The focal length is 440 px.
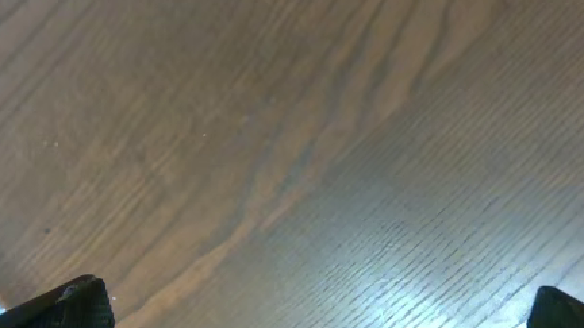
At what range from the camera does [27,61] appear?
333 mm

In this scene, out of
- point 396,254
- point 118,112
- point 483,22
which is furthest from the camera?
point 118,112

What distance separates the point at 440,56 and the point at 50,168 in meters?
0.297

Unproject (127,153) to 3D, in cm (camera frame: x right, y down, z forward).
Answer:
(-12.0, -0.8, 32.8)

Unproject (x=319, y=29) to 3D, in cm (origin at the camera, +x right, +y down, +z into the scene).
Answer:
(1.8, -8.7, 28.0)

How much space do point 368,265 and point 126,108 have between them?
0.674 feet

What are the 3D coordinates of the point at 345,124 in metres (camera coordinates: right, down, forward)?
(0.035, -0.026, 0.288)

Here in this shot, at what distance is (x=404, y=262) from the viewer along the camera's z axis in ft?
0.973

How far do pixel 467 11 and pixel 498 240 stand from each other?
147 mm

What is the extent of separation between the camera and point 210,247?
32.8 cm

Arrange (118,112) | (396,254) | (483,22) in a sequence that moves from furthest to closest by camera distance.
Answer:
(118,112) → (396,254) → (483,22)

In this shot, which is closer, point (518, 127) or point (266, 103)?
point (518, 127)

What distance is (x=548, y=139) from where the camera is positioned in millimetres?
262

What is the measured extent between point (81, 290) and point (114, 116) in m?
0.252

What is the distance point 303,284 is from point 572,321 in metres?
0.253

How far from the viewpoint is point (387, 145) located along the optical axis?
285 mm

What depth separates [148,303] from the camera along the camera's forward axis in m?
0.350

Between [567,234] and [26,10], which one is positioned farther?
[26,10]

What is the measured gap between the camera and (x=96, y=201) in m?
0.342

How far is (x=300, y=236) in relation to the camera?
310 mm

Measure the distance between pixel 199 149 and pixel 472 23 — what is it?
198mm

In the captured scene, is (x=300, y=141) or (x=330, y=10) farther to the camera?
(x=300, y=141)

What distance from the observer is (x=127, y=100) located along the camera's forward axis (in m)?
0.320
